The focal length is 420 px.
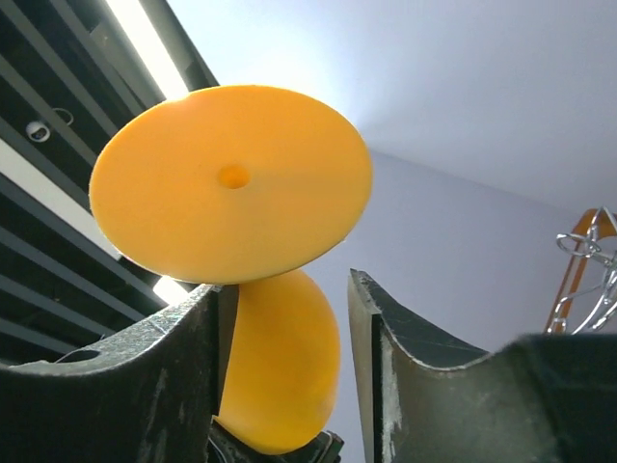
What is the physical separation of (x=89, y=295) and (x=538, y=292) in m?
2.079

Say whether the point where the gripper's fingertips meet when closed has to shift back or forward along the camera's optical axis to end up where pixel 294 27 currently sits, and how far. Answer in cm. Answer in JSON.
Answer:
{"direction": "forward", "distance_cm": 65.5}

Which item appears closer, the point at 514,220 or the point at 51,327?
the point at 514,220

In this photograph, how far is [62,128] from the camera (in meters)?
1.586

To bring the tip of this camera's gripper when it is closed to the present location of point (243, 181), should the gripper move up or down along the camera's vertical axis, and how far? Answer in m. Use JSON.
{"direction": "up", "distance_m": 0.032}

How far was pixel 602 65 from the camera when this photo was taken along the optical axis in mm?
561

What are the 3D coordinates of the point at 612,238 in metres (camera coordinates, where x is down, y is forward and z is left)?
(0.012, 0.704, -0.518)

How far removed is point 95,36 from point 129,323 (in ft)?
5.138

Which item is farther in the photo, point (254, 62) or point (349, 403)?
point (254, 62)

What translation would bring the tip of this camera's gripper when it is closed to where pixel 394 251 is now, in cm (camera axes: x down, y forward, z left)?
(2.7, 79.8, -20.0)

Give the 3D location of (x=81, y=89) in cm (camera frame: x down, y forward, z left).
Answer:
(-54.4, 158.8, 87.0)

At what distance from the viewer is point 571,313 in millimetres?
727

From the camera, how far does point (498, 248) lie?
0.887 metres

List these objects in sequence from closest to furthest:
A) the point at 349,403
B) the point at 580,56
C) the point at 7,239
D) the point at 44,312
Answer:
the point at 580,56, the point at 349,403, the point at 7,239, the point at 44,312

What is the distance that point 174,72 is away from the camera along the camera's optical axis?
6.434 ft

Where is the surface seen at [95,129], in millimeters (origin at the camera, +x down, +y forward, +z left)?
(-435, 1778, 910)

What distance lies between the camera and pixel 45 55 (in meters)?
1.445

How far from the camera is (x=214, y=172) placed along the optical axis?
116mm

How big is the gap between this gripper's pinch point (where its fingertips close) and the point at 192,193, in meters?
0.053

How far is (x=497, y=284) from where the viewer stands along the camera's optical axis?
2.811 ft

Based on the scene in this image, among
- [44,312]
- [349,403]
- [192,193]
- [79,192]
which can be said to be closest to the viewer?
[192,193]

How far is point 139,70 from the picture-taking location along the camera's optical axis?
1787 mm

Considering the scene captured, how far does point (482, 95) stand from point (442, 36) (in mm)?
130

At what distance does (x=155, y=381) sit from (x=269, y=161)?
0.217ft

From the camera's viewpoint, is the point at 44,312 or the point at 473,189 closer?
the point at 473,189

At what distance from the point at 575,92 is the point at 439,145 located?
30.8 centimetres

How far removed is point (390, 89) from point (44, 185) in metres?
1.424
